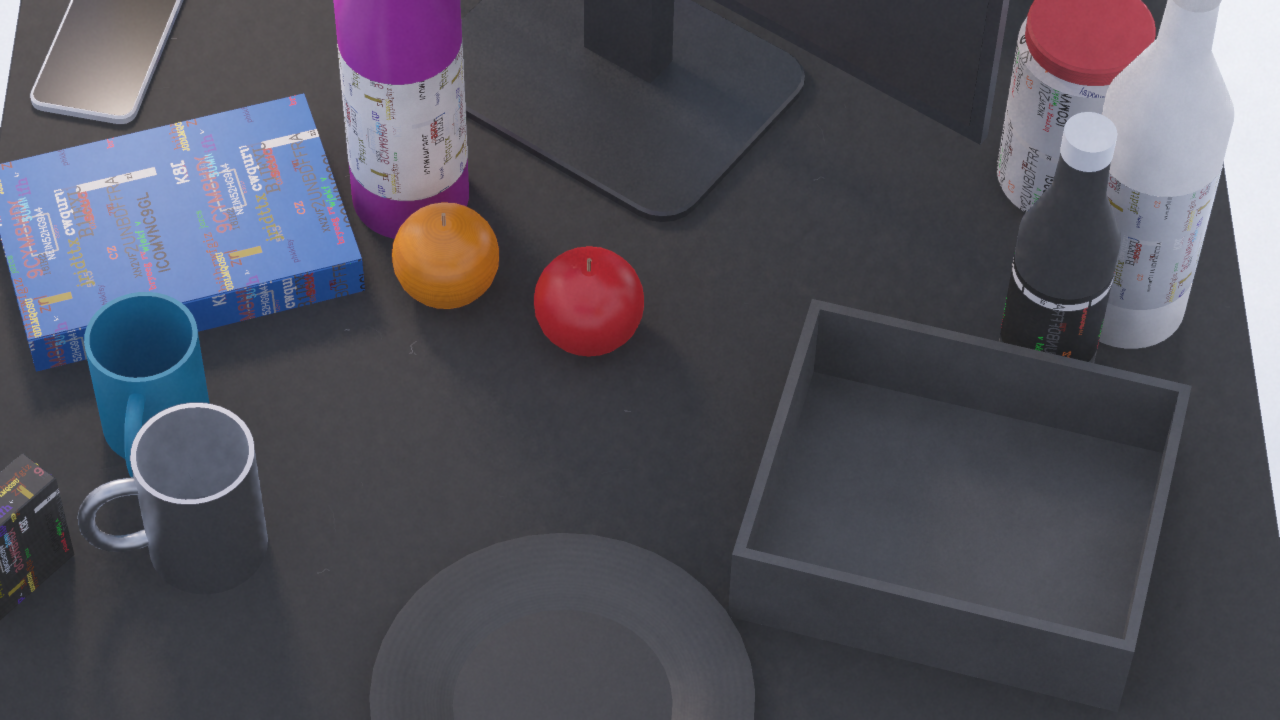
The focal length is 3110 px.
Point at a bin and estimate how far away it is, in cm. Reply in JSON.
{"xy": [960, 504], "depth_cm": 187.6}
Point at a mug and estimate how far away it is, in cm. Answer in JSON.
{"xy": [140, 351], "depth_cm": 189.9}
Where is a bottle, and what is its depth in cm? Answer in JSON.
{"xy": [1067, 250], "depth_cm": 180.2}
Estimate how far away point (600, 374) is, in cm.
193.4
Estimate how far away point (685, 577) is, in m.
1.829
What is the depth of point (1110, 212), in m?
1.804
